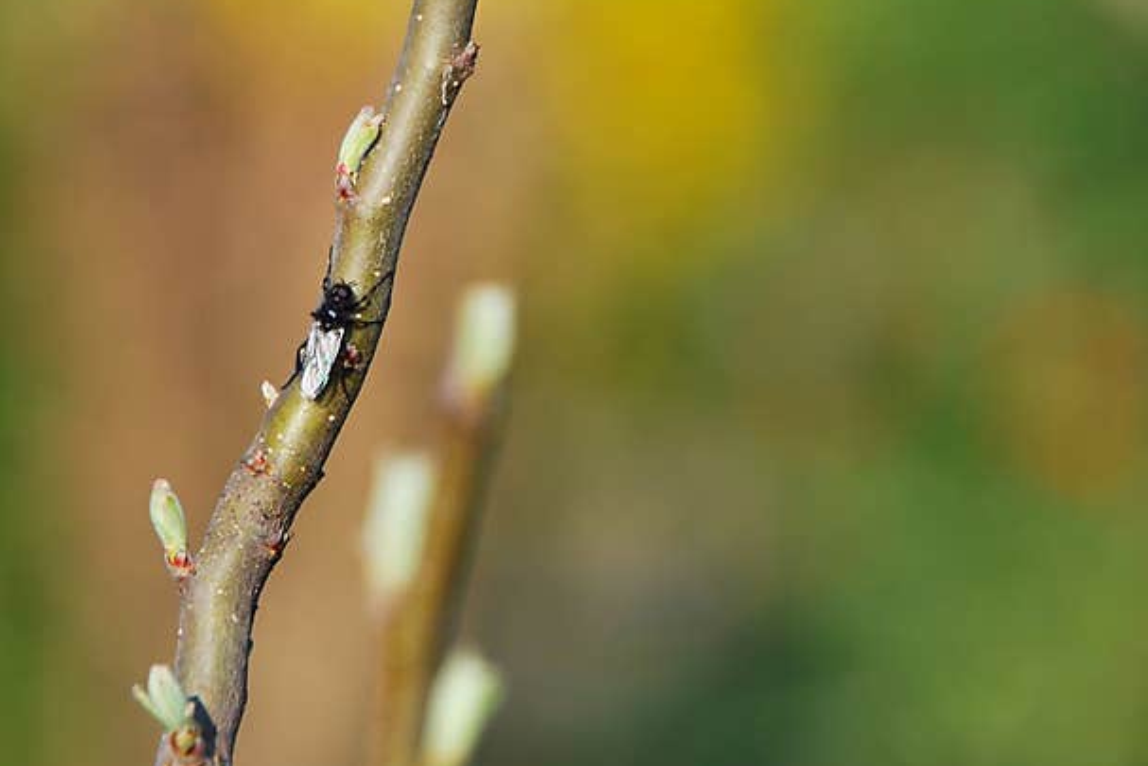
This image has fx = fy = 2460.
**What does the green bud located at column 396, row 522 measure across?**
5 mm.

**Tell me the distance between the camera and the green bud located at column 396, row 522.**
199 mm.

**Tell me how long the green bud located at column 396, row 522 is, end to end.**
13 mm.

